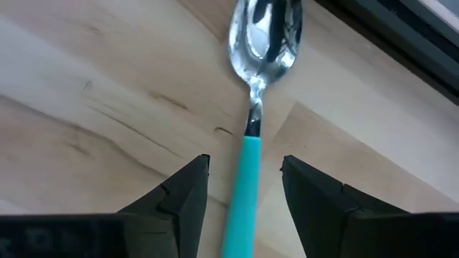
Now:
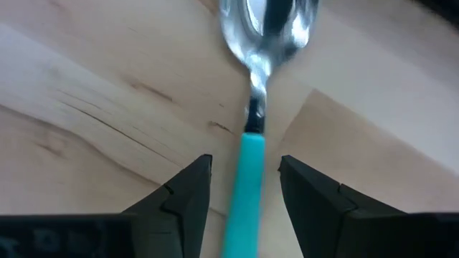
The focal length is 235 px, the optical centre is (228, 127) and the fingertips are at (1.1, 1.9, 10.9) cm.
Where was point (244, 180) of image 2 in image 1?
[244, 174]
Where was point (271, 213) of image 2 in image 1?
[265, 201]
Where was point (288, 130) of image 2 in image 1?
[277, 134]
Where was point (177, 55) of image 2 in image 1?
[191, 73]
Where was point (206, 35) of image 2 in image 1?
[215, 59]
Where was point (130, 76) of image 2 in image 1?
[152, 88]
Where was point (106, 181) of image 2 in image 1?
[126, 176]
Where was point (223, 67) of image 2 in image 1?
[227, 83]
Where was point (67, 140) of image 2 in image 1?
[94, 140]
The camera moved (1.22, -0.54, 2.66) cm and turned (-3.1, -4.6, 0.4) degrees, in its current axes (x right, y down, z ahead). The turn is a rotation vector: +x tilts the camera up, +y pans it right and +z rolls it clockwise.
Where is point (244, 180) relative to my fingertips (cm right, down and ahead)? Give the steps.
In image 1: (244, 174)
Lens distortion: small
Without the rotation = (244, 174) rotated by (3.1, 4.6, -0.4) degrees = (263, 161)
Shift in x = 263 - 244 = 19 px
Pixels from centre = 263 - 228 = 35 px
Depth = (focal length * move right - pixels from centre * move ahead) / shift = (235 * 1.22 - 35 * 2.66) / 19 = (286.7 - 93.1) / 19 = 193.6 / 19 = 10.2 cm
Right of the camera = (x - centre x) * depth / focal length = (244 - 228) * 10.2 / 235 = 0.7 cm
Down from the camera = (y - centre y) * depth / focal length = (180 - 127) * 10.2 / 235 = 2.3 cm
From the fingertips = (right, down, depth) - fingertips = (0.7, 2.3, 10.2) - (1.1, 1.9, 10.9) = (-0.4, 0.4, -0.7) cm
Between the fingers? yes
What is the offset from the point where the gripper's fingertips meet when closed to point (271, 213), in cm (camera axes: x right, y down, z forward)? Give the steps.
In image 1: (265, 201)
Lens distortion: small
Without the rotation = (265, 201) rotated by (3.1, 4.6, -0.4) degrees = (284, 188)
Shift in y = 188 - 213 = -25 px
Pixels from centre = 188 - 127 = 61 px
Depth = (focal length * move down - pixels from centre * move ahead) / shift = (235 * (-0.54) - 61 * 2.66) / (-25) = (-126.9 - 162.26) / (-25) = -289.16 / (-25) = 11.6 cm
Right of the camera = (x - centre x) * depth / focal length = (271 - 228) * 11.6 / 235 = 2.1 cm
Down from the camera = (y - centre y) * depth / focal length = (213 - 127) * 11.6 / 235 = 4.2 cm
From the fingertips = (right, down, depth) - fingertips = (2.1, 4.2, 11.6) - (1.1, 1.9, 10.9) = (1.0, 2.3, 0.7) cm
Between the fingers? no
